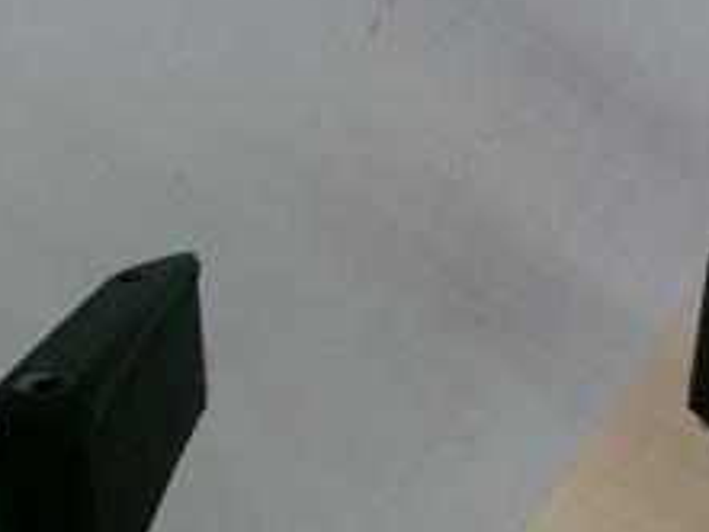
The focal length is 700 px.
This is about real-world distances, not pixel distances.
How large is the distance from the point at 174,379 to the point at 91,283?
12.4 centimetres

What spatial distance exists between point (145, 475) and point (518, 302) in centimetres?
13.2

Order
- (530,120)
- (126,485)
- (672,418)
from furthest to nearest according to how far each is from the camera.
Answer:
(672,418), (530,120), (126,485)

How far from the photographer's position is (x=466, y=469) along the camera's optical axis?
199 millimetres

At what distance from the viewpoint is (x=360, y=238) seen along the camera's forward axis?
19.6 cm

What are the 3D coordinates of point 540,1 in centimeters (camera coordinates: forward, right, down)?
(18.7, 5.1, -7.2)

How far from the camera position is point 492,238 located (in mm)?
193

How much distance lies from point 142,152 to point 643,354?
0.15 m

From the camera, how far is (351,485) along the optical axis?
20.2cm

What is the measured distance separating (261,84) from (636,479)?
0.16 m

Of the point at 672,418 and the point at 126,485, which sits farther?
the point at 672,418

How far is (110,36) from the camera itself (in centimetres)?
19.8

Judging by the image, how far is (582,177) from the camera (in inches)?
7.48

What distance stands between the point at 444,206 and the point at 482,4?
0.06 m

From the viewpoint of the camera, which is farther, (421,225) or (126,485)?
(421,225)

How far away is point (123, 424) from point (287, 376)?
12.6 centimetres

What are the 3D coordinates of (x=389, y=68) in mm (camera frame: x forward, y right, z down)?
(192, 10, -55)

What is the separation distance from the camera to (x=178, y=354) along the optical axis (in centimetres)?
9.3

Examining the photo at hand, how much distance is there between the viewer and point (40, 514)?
0.07 meters

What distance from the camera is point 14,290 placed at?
206 millimetres

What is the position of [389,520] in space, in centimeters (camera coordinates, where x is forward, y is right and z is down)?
(20.2, 1.0, 7.4)

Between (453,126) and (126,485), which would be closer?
(126,485)

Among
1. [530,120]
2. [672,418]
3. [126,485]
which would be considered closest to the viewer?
[126,485]
